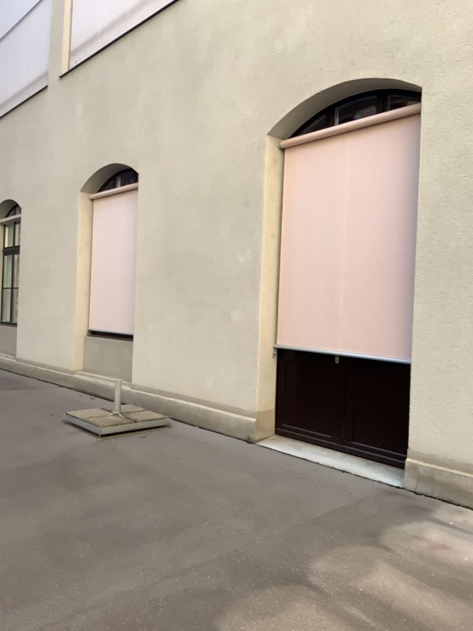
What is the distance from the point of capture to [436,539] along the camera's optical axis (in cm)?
321

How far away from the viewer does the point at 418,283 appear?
4086 millimetres

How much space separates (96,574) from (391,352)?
289 centimetres

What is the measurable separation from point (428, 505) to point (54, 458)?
119 inches

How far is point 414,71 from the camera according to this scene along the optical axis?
165 inches

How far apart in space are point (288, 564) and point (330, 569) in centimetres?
22

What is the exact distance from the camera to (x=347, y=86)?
4.68 metres

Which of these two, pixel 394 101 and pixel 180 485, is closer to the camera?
pixel 180 485

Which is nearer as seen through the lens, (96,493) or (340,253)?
(96,493)

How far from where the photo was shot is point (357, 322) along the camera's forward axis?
4.81m

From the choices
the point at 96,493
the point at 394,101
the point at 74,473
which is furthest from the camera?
the point at 394,101

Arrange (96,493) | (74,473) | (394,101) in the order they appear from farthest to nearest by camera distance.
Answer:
(394,101) > (74,473) > (96,493)

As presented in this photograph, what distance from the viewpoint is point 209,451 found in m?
4.94

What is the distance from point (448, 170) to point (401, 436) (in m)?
2.36

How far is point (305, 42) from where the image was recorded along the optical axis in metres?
4.97

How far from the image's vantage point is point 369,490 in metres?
4.06

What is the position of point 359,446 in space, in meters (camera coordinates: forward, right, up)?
(4.82, 1.11, -1.21)

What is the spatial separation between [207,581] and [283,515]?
0.97 metres

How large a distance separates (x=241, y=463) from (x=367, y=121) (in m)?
3.24

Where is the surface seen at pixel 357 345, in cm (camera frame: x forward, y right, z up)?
(475, 107, -28)

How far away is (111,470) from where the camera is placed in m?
4.25

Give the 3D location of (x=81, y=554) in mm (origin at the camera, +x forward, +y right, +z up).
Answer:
(2887, -852, -1314)
